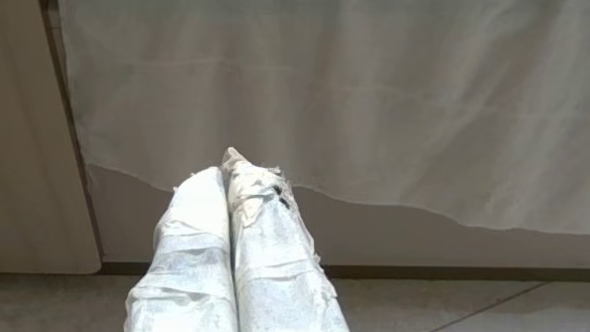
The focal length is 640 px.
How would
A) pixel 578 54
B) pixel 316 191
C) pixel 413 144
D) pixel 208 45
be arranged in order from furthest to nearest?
pixel 316 191, pixel 413 144, pixel 578 54, pixel 208 45

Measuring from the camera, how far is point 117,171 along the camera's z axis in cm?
55.0

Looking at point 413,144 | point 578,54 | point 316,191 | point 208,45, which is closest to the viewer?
point 208,45

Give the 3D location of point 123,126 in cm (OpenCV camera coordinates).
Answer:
(-13.7, -3.1, 49.3)

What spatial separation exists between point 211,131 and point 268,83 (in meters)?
0.065

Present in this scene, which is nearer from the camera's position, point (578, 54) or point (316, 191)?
point (578, 54)

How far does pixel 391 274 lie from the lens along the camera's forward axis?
2.525 feet

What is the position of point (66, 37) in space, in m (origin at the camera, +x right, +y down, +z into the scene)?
(-0.159, -0.089, 0.427)

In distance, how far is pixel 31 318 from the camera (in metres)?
0.685

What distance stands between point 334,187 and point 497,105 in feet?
0.480

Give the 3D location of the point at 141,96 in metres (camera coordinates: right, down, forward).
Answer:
(-0.116, -0.051, 0.469)

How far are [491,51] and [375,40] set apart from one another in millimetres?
80

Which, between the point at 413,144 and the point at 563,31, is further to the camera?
the point at 413,144

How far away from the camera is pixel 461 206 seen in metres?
0.603

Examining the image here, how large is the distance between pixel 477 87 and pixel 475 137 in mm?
54

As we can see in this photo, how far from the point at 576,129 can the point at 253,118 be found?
0.249 meters

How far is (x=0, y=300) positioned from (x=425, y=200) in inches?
19.10

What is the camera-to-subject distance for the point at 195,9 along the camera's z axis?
0.424m

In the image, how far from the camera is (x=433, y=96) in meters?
0.498

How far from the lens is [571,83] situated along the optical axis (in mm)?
502

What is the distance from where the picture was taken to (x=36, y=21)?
0.400 metres

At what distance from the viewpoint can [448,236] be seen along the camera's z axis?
0.689 metres
